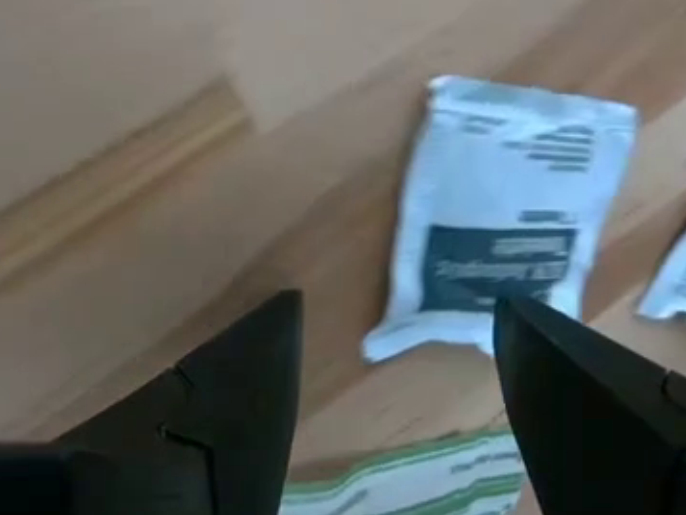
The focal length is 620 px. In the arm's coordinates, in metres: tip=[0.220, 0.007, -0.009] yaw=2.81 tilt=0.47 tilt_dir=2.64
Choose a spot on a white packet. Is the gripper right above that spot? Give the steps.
White packet: pixel (502, 216)
Going straight down, the gripper lands at: (397, 325)
Error right in the picture ≈ 0.019 m
Error up in the picture ≈ 0.018 m
Picture right, in the arm's axes = (cos(yaw), sin(yaw)) = (cos(2.81), sin(2.81)) = (-0.946, 0.326)
Picture up, in the arm's axes = (-sin(yaw), cos(yaw)) = (-0.326, -0.946)
Move = error right * picture right + error up * picture up = 0.019 * (-0.946, 0.326) + 0.018 * (-0.326, -0.946) = (-0.024, -0.011) m
Target = tip + move = (0.220, 0.007) + (-0.024, -0.011) = (0.196, -0.004) m
Length of the move = sqrt((-0.024)^2 + (-0.011)^2) = 0.026 m
Lined up (within 0.02 m)? 0.026 >= 0.02, so no
